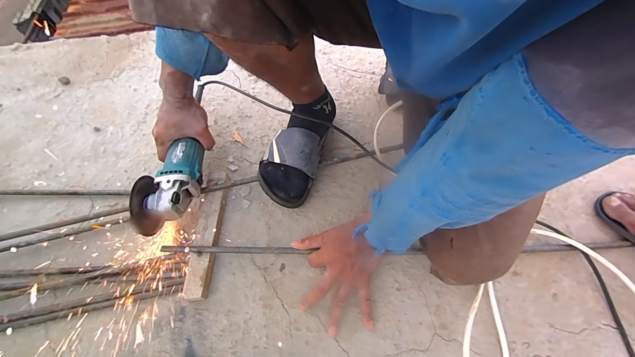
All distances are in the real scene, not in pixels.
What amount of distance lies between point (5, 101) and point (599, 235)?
1.40m

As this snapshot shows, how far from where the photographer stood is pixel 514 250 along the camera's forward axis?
1.239ft

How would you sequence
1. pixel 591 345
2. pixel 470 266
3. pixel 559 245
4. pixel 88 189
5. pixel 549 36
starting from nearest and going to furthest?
pixel 549 36 → pixel 470 266 → pixel 591 345 → pixel 559 245 → pixel 88 189

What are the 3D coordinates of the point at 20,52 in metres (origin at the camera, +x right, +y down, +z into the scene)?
(-0.884, -0.375, 0.835)

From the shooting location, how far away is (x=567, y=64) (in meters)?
0.15

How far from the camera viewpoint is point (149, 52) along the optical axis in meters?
0.82

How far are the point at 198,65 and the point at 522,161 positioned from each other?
0.47 meters

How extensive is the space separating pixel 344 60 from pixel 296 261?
21.84 inches

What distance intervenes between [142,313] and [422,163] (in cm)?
50.1

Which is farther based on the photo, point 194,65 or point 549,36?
point 194,65

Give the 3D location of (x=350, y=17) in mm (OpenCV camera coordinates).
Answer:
(40, -195, 339)

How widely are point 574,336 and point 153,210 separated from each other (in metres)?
0.70

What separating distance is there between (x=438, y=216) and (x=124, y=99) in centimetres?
81.1

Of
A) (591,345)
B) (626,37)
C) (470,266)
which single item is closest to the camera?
(626,37)

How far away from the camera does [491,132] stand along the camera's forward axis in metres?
0.21

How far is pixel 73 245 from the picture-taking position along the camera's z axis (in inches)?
21.57

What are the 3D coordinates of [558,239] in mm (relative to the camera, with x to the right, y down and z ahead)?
(443, 113, 516)

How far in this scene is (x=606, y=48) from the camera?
13.6 cm

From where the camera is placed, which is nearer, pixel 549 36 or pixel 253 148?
pixel 549 36

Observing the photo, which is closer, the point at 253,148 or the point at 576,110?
the point at 576,110

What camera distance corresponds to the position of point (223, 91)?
0.72 metres

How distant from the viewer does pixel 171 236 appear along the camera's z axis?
0.54m

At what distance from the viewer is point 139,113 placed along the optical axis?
0.70 m
